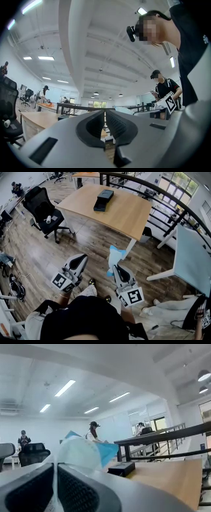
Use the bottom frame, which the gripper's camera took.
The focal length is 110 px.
How far into the scene is point (61, 347), counting from the camera? Give it in m.
In this image, the depth of point (61, 347) is roughly 1.13 m.

2.3 m — is point (29, 391) closer than that to the camera? (yes/no)
No.

How far is point (27, 394) from me, looking through this camera? Give it in m.
Relative to the camera, point (27, 394) sits at a depth of 4.07 m.

How much further from the lens than point (37, 353) is point (38, 432)? Give it in m.
Taking point (37, 353) as the reference, point (38, 432) is farther away by 4.87 m.

What distance separates point (117, 428) from the camera? Give it in m.
From where the picture was taken, point (117, 428) is about 6.96 m away.

